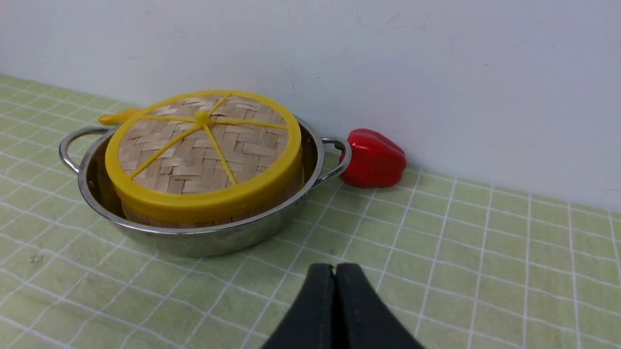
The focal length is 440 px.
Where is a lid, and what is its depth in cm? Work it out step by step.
Position in the image: (204, 150)
Opposite edges: (106, 166), (300, 145)
Apparent span = sqrt((300 - 106)^2 + (166 - 145)^2) = 195 px
Actual span ≈ 21.4 cm
Distance = focal length * actual span / apparent span = 440 * 21.4 / 195 = 48.3 cm
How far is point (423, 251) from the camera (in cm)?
50.3
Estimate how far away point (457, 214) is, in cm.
55.6
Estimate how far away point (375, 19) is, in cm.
53.7
